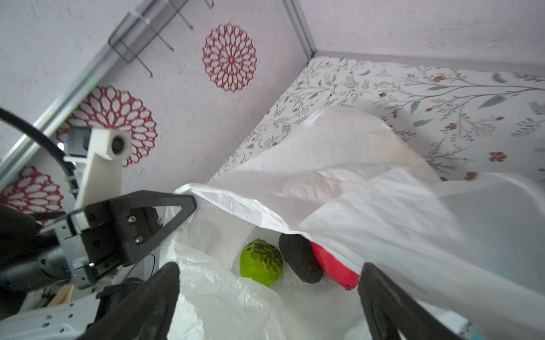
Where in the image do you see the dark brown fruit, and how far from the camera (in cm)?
(301, 258), 29.2 centimetres
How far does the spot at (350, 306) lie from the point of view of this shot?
Roughly 26.8 centimetres.
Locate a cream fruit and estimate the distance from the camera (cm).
Not visible.
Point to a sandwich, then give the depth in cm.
Not in view.
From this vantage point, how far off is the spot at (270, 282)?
Roughly 32.4 centimetres.
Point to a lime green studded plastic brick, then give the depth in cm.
No lime green studded plastic brick in this image.
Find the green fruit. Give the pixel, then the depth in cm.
(261, 262), 31.9 centimetres
